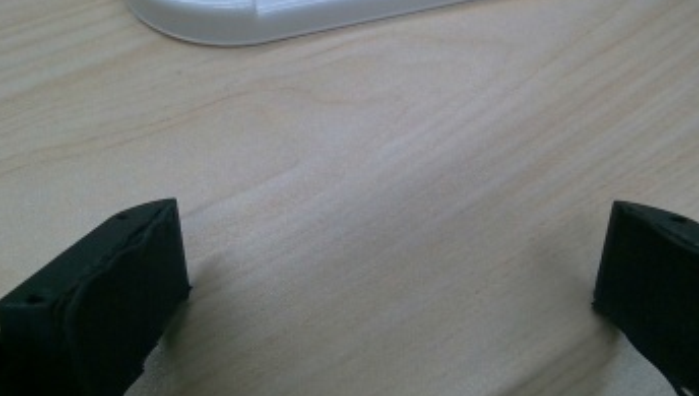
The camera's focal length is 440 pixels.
true distance the spot at pixel (116, 222) to the spot at pixel (464, 37): 0.108 m.
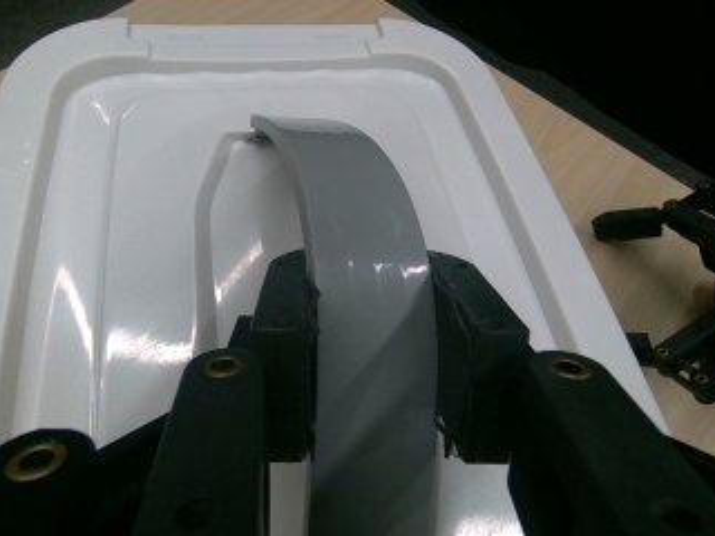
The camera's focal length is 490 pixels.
true distance the spot at pixel (642, 186) to the spot at pixel (588, 226): 0.074 m.
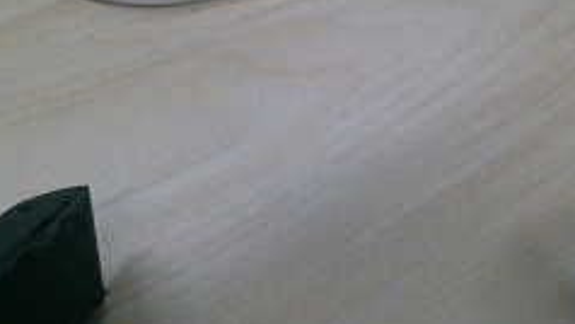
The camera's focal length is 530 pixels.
true distance the spot at pixel (245, 90) to the spot at pixel (20, 124): 0.051 m.
